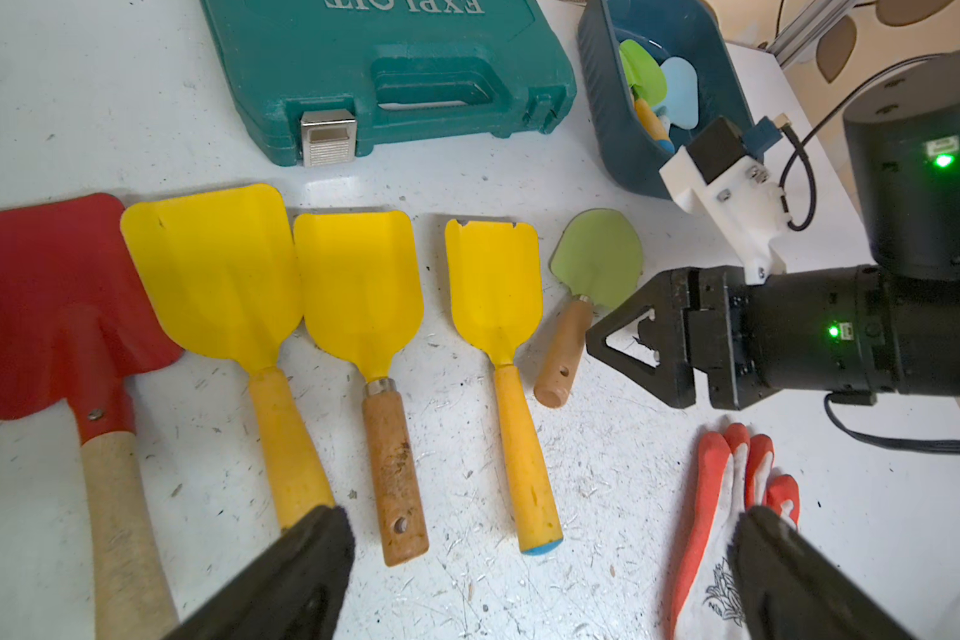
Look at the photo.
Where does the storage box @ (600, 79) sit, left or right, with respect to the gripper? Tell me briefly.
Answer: The storage box @ (600, 79)? right.
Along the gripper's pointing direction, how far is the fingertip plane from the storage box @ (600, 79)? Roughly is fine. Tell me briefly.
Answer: About 0.39 m along the axis.
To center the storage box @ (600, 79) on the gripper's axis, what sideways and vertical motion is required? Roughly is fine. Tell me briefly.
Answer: Go 0.06 m right and 0.07 m up.
